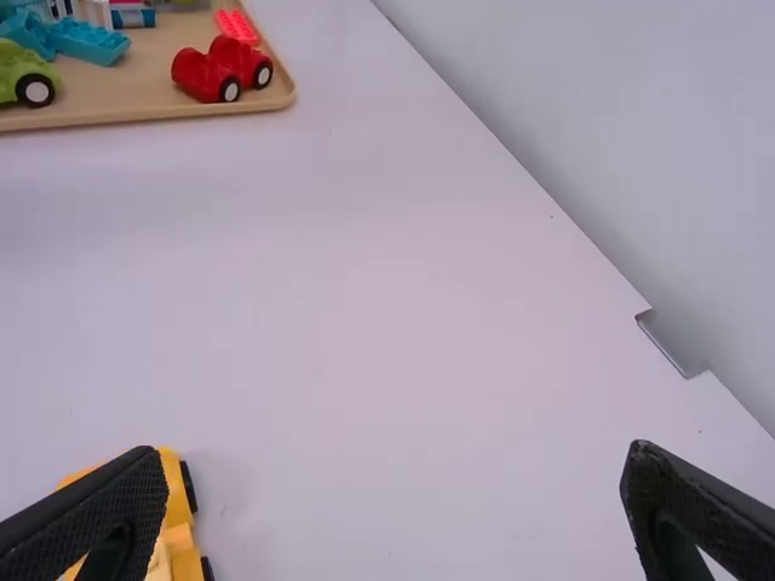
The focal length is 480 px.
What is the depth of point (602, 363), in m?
0.367
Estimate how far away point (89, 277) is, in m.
0.316
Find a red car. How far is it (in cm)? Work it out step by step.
Location: (213, 78)
Opposite edges: (178, 85), (265, 54)
Apparent size = sqrt((265 - 178)**2 + (85 - 54)**2) = 92 px
True size ~ 9.0 cm
Depth = focal length * true size / apparent size = 480 * 9.0 / 92 = 47.0 cm
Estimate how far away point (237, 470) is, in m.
0.262
